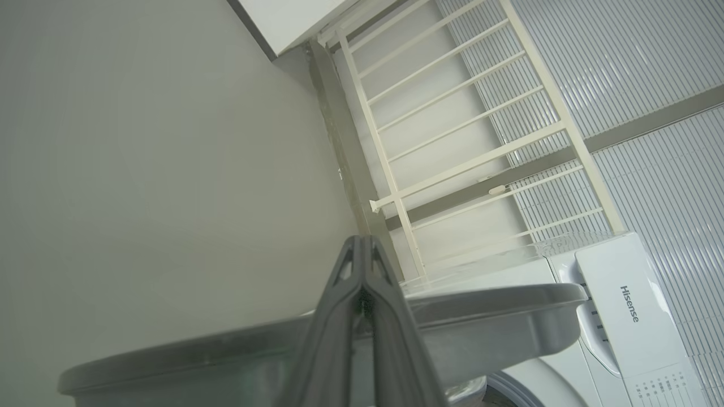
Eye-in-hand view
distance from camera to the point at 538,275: 0.435 m
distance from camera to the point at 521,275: 0.445 m
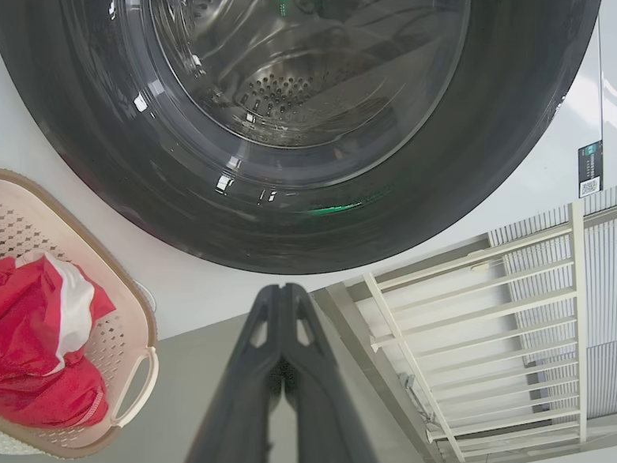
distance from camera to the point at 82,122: 0.387 m
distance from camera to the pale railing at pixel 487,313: 1.780 m
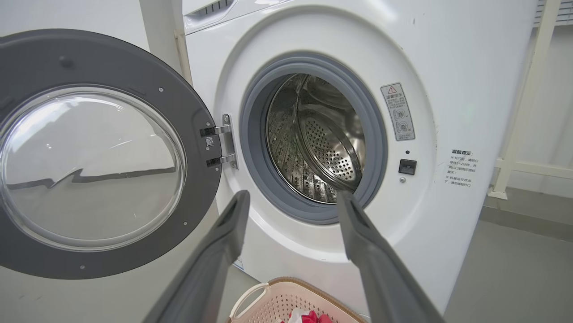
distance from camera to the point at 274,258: 0.589 m
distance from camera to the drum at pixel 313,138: 0.820 m
